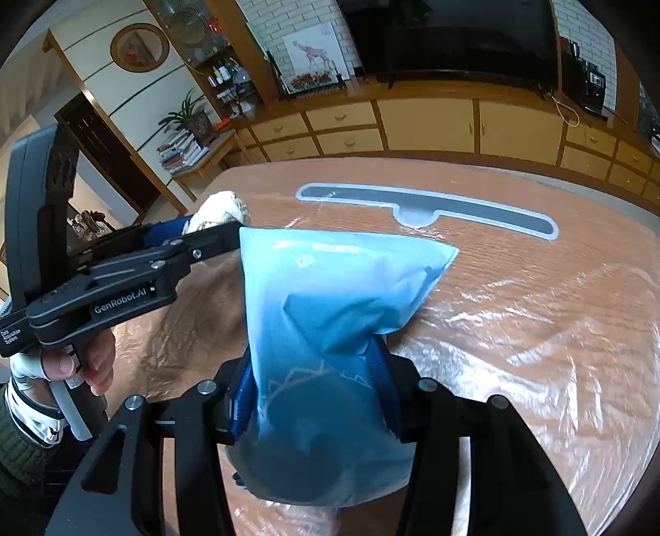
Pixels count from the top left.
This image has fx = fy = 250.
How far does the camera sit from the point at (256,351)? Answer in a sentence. The point at (256,351) has a depth from the camera of 85 millimeters.
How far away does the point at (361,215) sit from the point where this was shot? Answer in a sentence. The point at (361,215) sits 217 millimeters from the camera.
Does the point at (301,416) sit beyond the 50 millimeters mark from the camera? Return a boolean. true
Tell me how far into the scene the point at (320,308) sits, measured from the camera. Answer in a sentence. From where the picture was taken, the point at (320,308) is about 90 millimeters away.
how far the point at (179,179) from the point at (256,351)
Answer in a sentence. The distance of the point at (179,179) from the point at (256,351) is about 1906 millimeters.
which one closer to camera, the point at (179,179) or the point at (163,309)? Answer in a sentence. In the depth comparison of the point at (179,179) and the point at (163,309), the closer one is the point at (163,309).
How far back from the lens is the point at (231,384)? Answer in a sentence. Judging by eye, the point at (231,384) is 78 millimeters from the camera.
